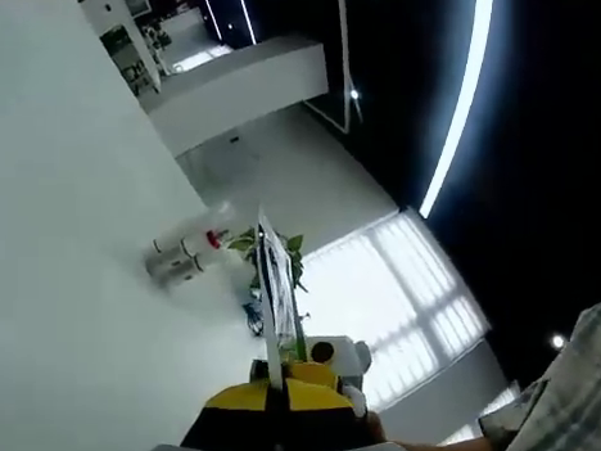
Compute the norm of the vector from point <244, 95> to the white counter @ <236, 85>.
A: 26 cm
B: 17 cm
B
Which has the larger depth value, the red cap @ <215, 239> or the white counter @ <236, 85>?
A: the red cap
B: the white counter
B
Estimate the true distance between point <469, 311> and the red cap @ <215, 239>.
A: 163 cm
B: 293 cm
B
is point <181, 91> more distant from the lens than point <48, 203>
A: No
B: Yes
B
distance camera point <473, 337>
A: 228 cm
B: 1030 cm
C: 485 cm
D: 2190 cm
A
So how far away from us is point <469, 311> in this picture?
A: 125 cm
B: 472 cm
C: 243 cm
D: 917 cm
C
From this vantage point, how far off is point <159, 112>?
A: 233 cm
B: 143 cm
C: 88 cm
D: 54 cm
A
